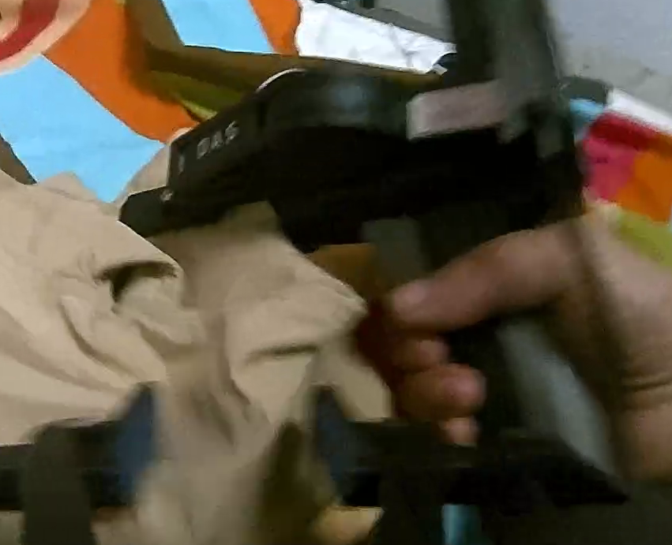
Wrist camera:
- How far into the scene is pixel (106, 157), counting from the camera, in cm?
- Maybe 39.7 cm.
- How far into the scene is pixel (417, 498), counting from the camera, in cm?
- Maybe 8.2 cm.
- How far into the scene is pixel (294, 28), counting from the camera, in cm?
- Maybe 45.1 cm.
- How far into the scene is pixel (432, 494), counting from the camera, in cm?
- Maybe 8.3 cm.
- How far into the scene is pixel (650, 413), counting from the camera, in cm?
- Maybe 14.7 cm.
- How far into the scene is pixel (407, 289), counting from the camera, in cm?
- Maybe 17.1 cm.
